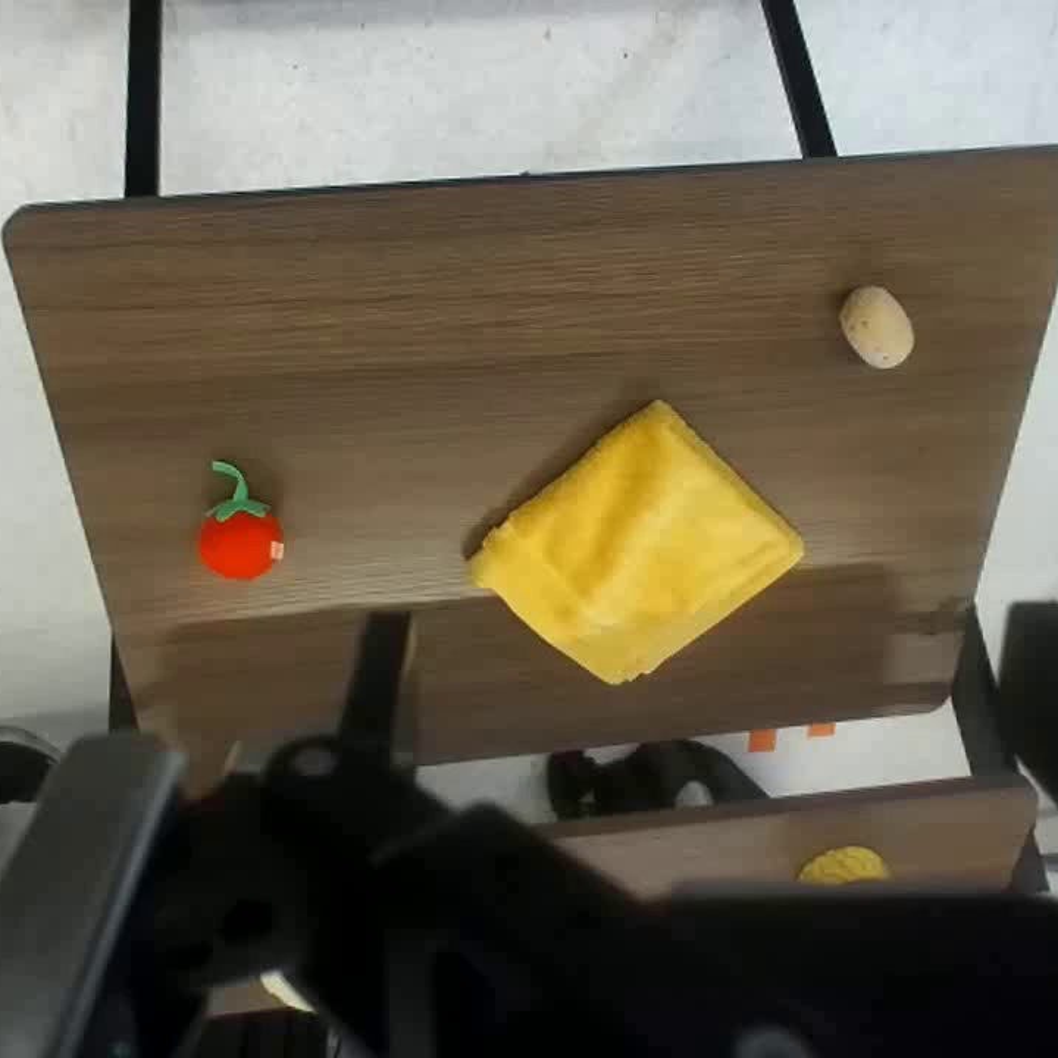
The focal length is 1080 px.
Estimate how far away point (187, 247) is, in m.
0.608
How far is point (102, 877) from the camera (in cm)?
9.4
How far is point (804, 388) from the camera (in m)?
0.701
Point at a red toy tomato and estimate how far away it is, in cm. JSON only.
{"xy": [240, 544], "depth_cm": 65.8}
